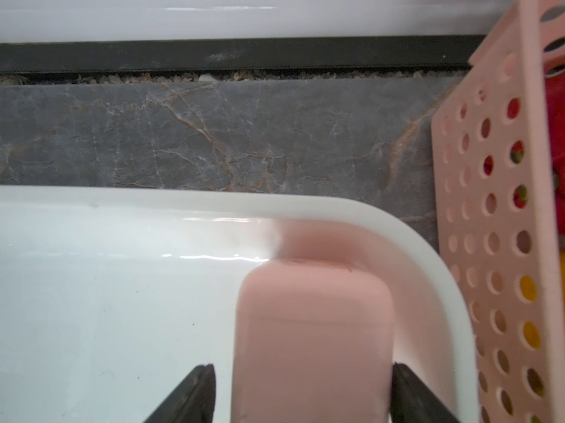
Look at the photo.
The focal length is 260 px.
In photo terms, if a rope tied to the pink basket near (499, 248) is pulled leftwards, does the pink basket near (499, 248) move away from the centre or toward the centre?
Answer:
toward the centre
Pulling the white tray near (139, 196) to centre it in the picture: is the leading edge its left or right side?
Answer:
right
